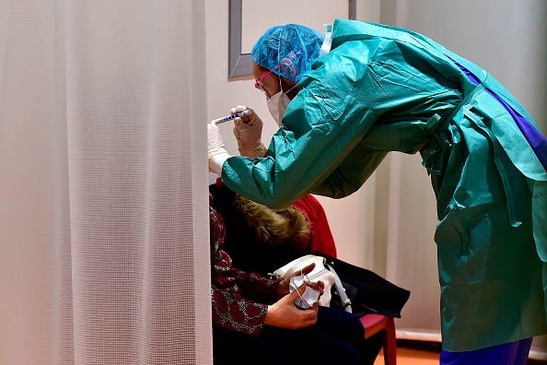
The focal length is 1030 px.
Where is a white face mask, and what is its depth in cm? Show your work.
Location: (279, 103)
Opposite edges: (277, 125), (280, 78)
Span in pixels = sqrt((280 - 277)^2 + (125 - 78)^2) = 47 px
Actual span ≈ 14.6 cm
Distance from the camera = focal length * actual span / span in pixels = 1030 * 14.6 / 47 = 320.0 cm
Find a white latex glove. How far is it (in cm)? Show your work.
Location: (249, 133)
Opposite edges: (240, 105), (255, 157)
Span in pixels = sqrt((255 - 240)^2 + (157 - 105)^2) = 54 px
Actual span ≈ 18.9 cm
Distance from the camera = focal length * actual span / span in pixels = 1030 * 18.9 / 54 = 360.5 cm
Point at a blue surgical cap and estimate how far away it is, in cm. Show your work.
Location: (288, 50)
Opposite edges: (252, 55), (321, 43)
Span in pixels = sqrt((321 - 252)^2 + (55 - 43)^2) = 70 px
Actual span ≈ 21.2 cm
Distance from the camera = focal length * actual span / span in pixels = 1030 * 21.2 / 70 = 311.9 cm
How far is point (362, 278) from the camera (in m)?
3.90
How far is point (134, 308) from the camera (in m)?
2.50
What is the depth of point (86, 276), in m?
2.47
